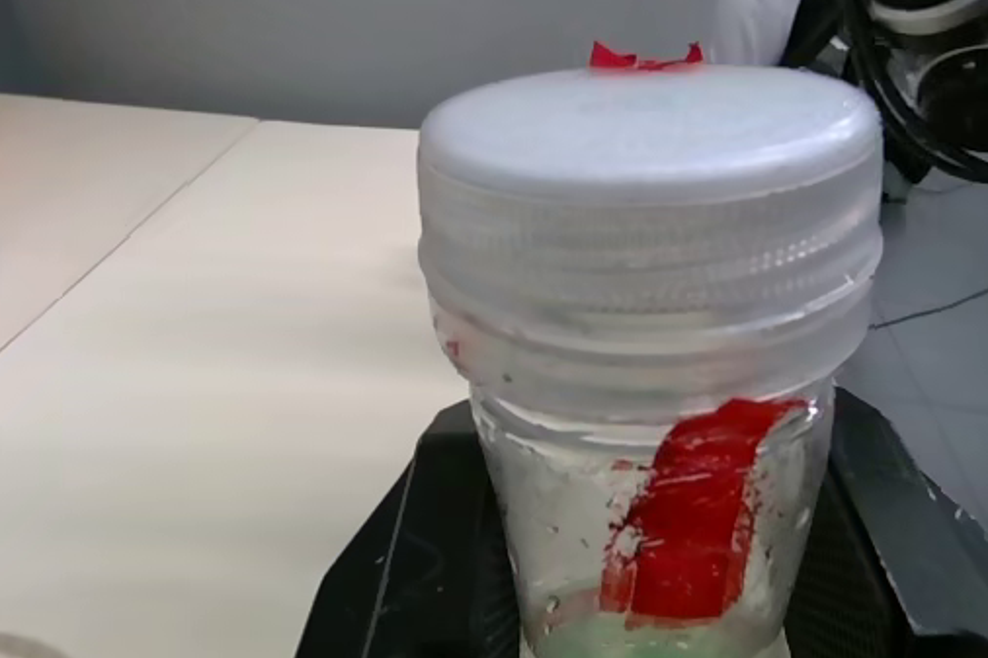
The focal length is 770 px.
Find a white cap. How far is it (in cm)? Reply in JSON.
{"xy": [625, 221], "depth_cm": 5.2}
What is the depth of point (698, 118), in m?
0.06
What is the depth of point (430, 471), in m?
0.07
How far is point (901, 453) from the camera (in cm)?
6.8
